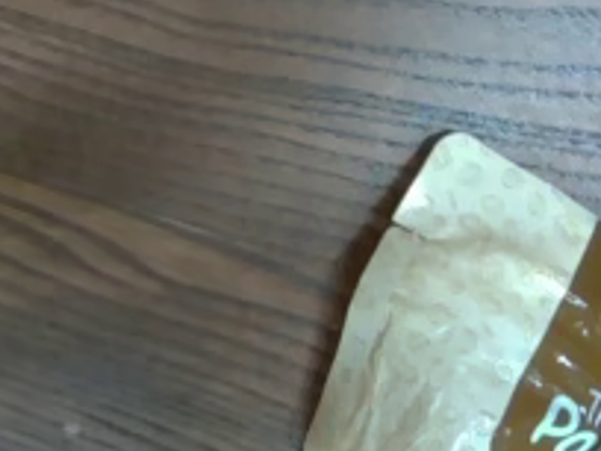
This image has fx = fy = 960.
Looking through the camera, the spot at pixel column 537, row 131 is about 242 mm away.
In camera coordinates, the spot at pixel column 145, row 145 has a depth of 242 mm.
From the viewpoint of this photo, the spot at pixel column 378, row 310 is 225 mm away.
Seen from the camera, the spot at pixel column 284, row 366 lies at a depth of 250 mm.
